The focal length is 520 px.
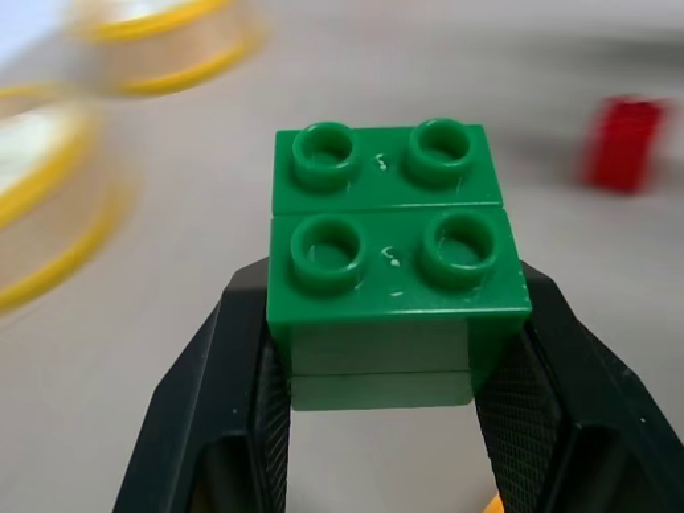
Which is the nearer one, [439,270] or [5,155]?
[439,270]

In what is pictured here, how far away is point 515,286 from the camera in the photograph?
0.226ft

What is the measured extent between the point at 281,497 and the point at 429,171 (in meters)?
0.052

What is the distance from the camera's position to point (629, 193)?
0.269 meters

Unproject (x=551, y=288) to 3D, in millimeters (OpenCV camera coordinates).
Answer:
(30, 5, 77)

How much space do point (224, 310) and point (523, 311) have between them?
40 mm

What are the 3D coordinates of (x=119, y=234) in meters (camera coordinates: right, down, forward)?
(-0.143, -0.014, 0.332)

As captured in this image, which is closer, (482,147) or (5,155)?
(482,147)

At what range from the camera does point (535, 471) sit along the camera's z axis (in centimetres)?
6.6

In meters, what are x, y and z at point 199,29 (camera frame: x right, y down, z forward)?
(-0.117, -0.187, 0.419)

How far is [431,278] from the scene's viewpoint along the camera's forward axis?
0.068 m

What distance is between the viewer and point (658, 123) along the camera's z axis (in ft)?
0.802

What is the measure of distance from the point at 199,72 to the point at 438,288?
0.423m

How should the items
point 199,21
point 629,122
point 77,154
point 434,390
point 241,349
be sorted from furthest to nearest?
point 199,21 > point 77,154 > point 629,122 > point 434,390 > point 241,349

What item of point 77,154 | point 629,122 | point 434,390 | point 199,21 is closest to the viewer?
point 434,390

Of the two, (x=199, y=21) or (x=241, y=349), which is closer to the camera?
(x=241, y=349)

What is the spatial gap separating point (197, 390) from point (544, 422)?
41mm

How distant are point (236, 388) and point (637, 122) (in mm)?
250

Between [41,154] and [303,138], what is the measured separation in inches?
11.64

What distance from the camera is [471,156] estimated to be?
0.076 m

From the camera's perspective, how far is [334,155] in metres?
0.081

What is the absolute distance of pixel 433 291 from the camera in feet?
0.224

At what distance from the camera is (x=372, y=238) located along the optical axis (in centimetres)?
7.3
